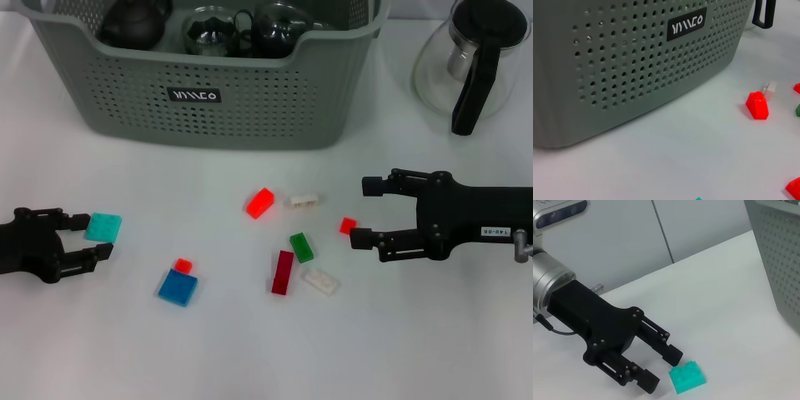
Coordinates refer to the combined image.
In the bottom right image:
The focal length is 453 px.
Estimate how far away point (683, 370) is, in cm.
48.7
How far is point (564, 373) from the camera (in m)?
0.592
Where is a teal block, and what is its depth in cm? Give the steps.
Pixel: (687, 378)
Endpoints: (672, 382), (701, 370)
Span in the image = sqrt((701 - 672)^2 + (382 - 370)^2) = 31 px
True span: about 3.3 cm
Distance = focal length * true span / span in the image = 453 * 3.3 / 31 = 48.2 cm
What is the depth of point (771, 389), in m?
0.425
